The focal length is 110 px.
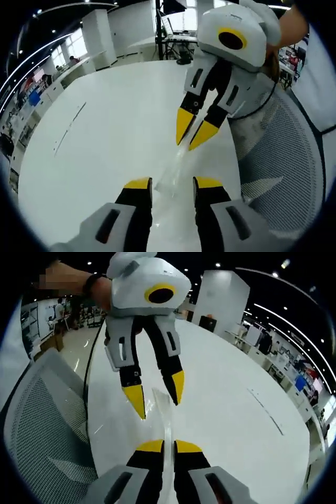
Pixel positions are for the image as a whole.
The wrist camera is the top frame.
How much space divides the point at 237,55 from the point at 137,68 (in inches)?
25.12

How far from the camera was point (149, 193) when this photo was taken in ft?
0.258

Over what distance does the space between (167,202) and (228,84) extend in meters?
0.213

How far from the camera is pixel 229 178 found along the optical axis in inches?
7.50

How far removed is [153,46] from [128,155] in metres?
2.194

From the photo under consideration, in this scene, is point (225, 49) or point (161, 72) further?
point (161, 72)

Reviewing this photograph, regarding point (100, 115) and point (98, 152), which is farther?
point (100, 115)

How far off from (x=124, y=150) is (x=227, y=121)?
0.976ft

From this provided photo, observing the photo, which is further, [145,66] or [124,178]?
[145,66]

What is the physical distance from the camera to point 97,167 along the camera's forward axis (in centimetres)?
21.7

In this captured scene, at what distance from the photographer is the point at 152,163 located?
0.227 meters

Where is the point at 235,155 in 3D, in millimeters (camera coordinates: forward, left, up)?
(224, -151, -66)

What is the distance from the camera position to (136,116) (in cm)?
32.2

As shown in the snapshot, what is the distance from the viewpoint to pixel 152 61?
2.149 ft

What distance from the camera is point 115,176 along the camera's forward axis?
0.676 ft

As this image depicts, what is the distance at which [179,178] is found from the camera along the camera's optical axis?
20.3cm

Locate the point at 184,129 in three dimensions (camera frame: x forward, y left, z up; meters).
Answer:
(0.141, -0.016, -0.004)
